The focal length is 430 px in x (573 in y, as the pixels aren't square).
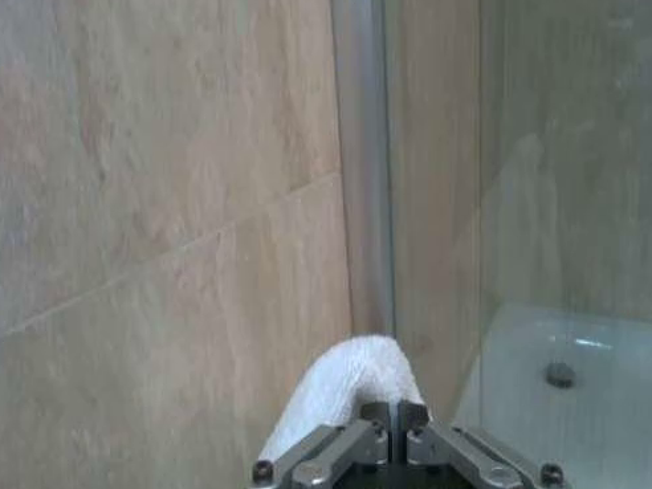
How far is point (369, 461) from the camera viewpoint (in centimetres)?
14.0

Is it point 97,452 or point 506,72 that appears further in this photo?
point 506,72

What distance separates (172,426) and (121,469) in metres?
0.037

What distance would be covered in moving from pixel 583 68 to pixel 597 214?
93 mm

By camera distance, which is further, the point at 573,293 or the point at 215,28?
the point at 573,293

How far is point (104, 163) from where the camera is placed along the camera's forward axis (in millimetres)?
253

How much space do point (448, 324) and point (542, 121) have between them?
0.175m

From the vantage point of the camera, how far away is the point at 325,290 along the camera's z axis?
0.435 meters

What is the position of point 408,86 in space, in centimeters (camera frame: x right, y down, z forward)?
(8.1, -11.3, 41.5)

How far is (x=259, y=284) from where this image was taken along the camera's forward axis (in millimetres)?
359

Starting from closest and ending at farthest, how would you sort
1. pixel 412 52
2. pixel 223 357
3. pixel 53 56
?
1. pixel 53 56
2. pixel 223 357
3. pixel 412 52

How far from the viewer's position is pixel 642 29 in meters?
0.315

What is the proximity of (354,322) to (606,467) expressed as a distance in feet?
0.901

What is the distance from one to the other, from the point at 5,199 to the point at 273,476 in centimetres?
17.6

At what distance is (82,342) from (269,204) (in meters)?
0.158

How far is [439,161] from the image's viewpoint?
0.415 m

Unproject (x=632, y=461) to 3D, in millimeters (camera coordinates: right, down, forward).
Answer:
(291, 154, 371)

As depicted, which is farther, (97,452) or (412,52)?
(412,52)

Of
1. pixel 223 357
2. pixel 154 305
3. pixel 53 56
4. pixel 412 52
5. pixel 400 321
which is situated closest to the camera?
pixel 53 56

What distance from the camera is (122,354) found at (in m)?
0.268

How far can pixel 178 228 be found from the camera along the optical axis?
294 mm

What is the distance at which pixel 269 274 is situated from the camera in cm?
36.9

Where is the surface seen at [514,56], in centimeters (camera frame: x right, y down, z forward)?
(16.4, -12.2, 36.4)
